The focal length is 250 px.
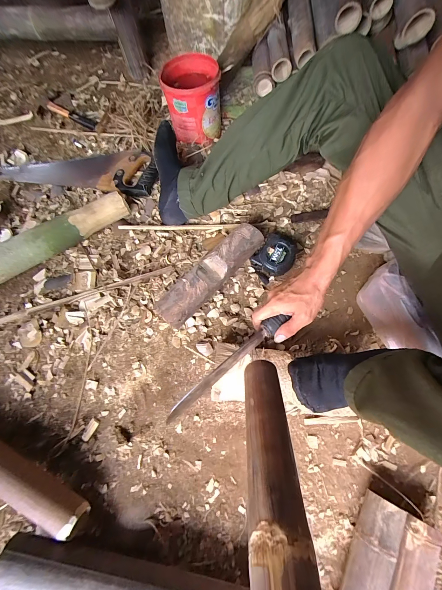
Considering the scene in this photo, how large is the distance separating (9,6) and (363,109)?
35.37 inches

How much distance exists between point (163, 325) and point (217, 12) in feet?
2.766

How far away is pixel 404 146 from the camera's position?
300 millimetres

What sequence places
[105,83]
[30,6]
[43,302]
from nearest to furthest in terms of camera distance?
[43,302], [30,6], [105,83]

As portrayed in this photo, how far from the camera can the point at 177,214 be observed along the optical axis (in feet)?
1.926

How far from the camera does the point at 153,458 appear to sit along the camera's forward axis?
1.542 feet

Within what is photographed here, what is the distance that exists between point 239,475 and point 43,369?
44.1cm

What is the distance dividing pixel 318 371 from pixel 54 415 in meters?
0.519

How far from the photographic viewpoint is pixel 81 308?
0.549m

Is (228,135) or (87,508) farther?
(228,135)

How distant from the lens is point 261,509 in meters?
0.238

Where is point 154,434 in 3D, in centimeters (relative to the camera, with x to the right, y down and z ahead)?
(-12.8, 26.7, 48.5)

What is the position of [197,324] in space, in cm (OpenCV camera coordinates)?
(-5.1, 6.4, 55.0)

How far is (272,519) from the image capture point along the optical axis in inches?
8.91

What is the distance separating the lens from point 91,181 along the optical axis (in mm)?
671

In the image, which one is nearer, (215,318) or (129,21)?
(215,318)

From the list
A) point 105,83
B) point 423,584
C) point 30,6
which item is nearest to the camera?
point 423,584

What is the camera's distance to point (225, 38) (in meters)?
0.720

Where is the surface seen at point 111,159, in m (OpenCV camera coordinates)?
(-0.289, -0.358, 0.666)

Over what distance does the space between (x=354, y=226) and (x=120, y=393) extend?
0.515 m

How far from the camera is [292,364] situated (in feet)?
1.486

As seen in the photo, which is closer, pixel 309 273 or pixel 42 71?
pixel 309 273

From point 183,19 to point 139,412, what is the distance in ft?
3.278
